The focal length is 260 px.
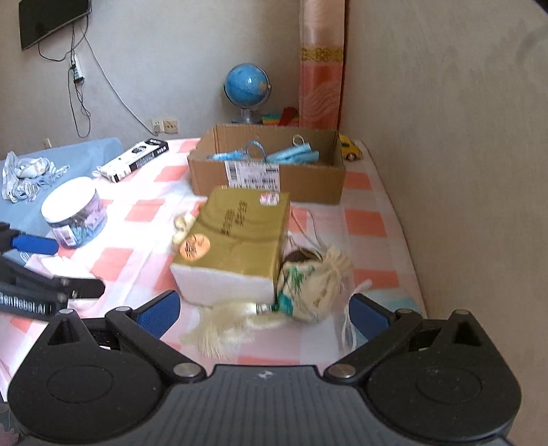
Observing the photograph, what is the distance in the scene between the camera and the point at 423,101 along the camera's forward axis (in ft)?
0.91

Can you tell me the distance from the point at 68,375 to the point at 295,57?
135.5cm

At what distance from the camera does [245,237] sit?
0.803 ft

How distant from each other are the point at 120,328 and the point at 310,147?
444 mm

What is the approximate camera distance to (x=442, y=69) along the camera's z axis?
0.22 meters

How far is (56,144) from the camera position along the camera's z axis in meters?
1.38

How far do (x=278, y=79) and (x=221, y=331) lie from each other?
1.25 m

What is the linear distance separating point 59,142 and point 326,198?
2.00 m

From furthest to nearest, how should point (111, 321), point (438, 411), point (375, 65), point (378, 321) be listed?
point (375, 65)
point (378, 321)
point (111, 321)
point (438, 411)

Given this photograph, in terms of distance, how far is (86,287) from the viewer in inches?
6.54

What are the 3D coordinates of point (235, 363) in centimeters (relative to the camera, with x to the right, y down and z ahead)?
(-3.3, 12.4, 20.8)

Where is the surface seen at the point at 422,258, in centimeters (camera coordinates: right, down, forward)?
(17.9, 4.2, 28.0)

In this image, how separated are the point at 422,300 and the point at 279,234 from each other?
18.1cm

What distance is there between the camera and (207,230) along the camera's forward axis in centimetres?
25.3

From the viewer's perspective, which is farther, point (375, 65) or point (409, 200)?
point (375, 65)

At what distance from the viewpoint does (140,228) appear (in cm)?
34.8

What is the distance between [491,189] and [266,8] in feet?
4.15

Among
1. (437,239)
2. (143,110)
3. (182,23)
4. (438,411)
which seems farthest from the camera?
(143,110)

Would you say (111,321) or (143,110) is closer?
(111,321)

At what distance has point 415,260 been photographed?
297 mm

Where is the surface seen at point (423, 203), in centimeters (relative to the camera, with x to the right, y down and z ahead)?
(18.6, -2.6, 28.9)

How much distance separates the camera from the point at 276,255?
0.23m
